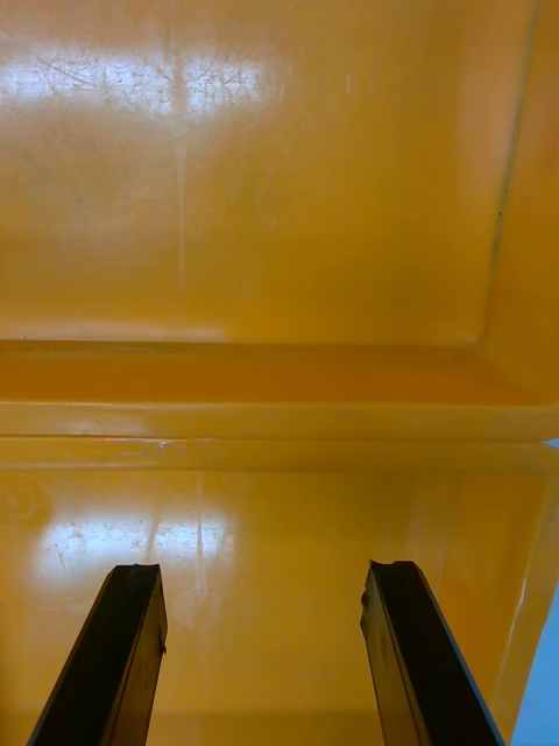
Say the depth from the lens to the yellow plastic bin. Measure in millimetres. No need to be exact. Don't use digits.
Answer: two hundred twenty-six millimetres
